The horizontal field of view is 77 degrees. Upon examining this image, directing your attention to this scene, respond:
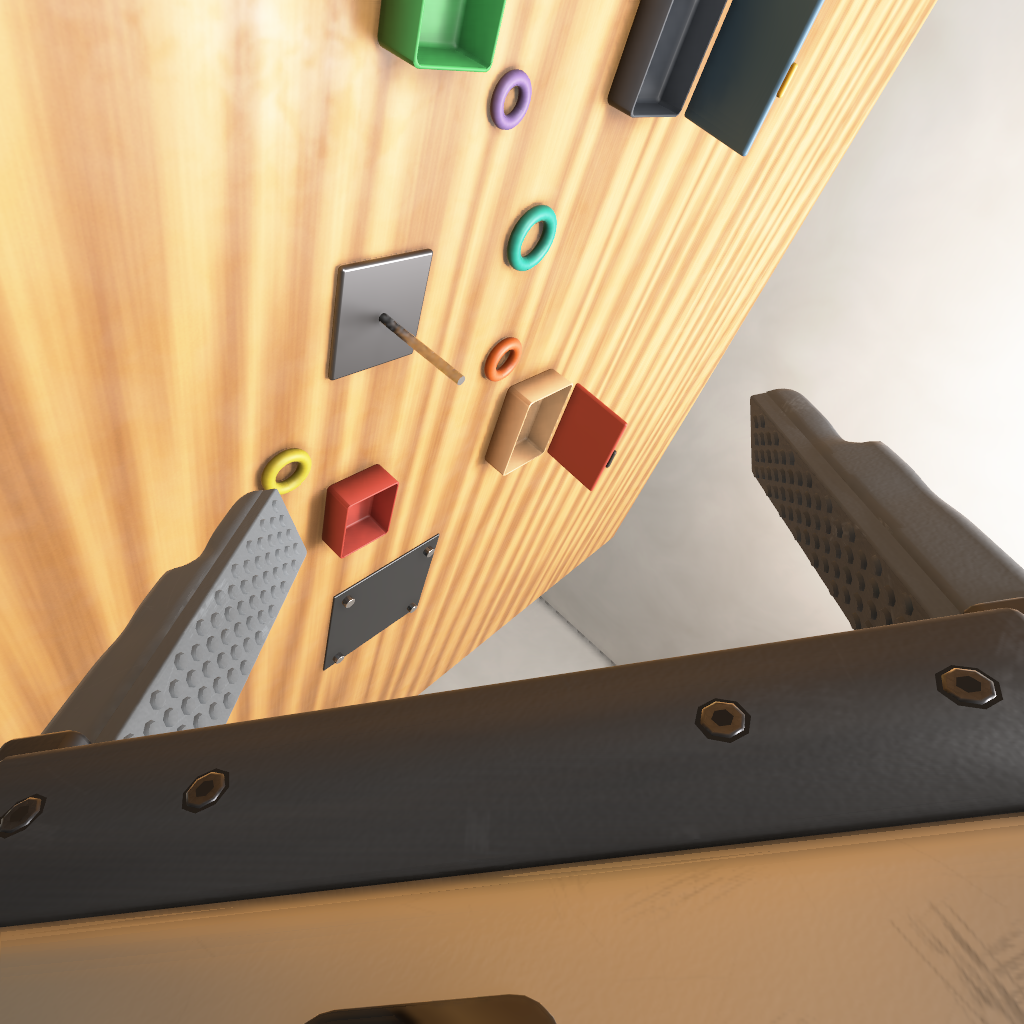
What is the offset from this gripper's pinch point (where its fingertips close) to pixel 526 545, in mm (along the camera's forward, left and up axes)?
(1397, -35, -89)

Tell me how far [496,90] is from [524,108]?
40 mm

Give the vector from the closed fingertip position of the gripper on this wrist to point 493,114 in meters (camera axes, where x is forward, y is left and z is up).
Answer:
(0.406, 0.016, 0.339)

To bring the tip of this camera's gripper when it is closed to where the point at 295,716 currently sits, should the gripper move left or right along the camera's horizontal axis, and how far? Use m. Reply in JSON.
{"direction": "left", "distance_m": 0.023}

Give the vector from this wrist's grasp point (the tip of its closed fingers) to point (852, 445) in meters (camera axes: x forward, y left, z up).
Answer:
(-0.039, -0.060, 0.004)

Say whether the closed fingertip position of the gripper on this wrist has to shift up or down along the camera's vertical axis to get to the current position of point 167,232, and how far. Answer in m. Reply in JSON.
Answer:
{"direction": "up", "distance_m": 0.176}

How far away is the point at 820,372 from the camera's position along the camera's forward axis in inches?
83.78

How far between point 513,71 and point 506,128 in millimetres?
44

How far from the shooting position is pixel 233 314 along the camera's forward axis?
0.50m

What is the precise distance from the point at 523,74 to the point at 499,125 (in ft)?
0.14

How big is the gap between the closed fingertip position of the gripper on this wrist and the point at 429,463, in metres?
0.76

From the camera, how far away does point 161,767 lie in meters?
0.07

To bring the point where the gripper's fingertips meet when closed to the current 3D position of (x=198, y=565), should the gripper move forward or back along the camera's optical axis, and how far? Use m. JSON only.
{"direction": "back", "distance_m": 0.025}

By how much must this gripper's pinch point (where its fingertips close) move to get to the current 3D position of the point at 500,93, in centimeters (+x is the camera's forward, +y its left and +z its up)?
(39.2, 1.0, 34.9)

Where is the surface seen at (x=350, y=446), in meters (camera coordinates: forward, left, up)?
(0.734, 0.185, 0.075)

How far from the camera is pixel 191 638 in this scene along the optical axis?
113 millimetres

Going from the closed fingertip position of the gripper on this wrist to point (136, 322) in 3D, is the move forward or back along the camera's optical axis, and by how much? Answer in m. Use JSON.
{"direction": "forward", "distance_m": 0.293}

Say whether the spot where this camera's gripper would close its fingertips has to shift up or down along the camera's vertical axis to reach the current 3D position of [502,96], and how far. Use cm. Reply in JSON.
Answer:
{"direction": "up", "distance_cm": 34.7}

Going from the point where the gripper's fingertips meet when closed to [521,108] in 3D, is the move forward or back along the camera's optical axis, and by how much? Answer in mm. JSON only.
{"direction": "forward", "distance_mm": 422}

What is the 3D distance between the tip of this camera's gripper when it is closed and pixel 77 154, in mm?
370
